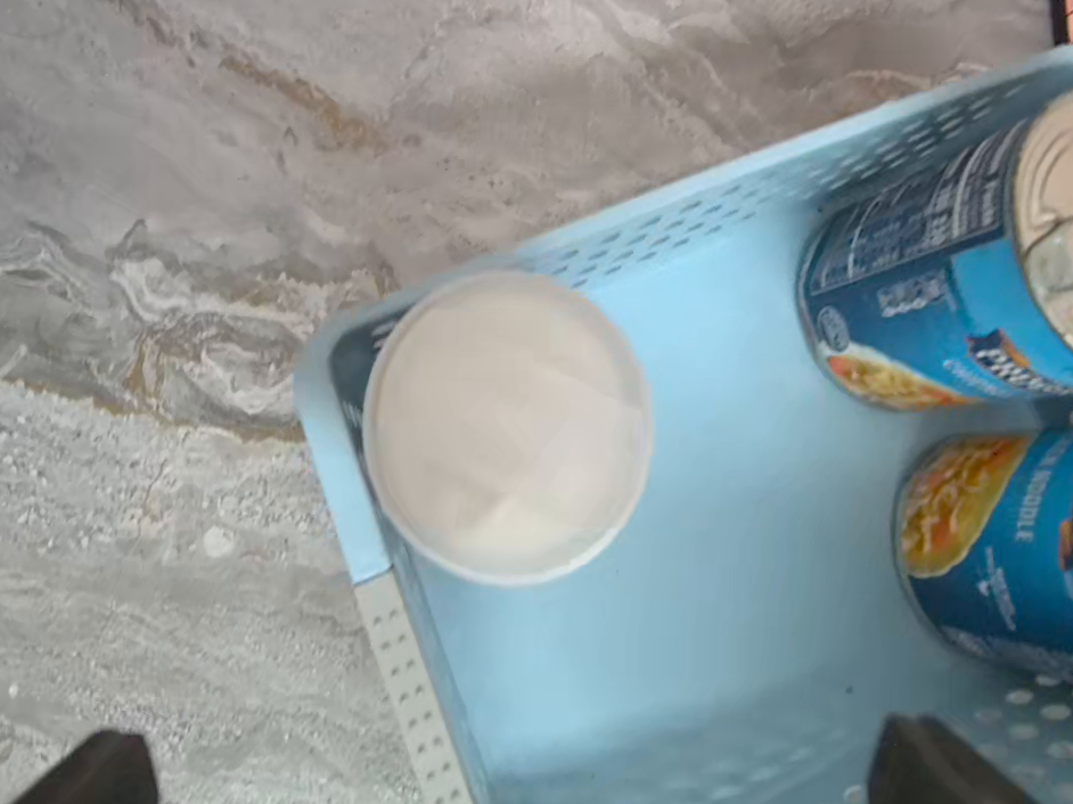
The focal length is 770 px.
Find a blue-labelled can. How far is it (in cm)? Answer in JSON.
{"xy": [1053, 264], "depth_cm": 21.1}
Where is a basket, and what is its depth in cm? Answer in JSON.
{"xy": [643, 711], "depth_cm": 28.1}
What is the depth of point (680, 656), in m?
0.286
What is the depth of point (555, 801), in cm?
27.1
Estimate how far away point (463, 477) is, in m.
0.168
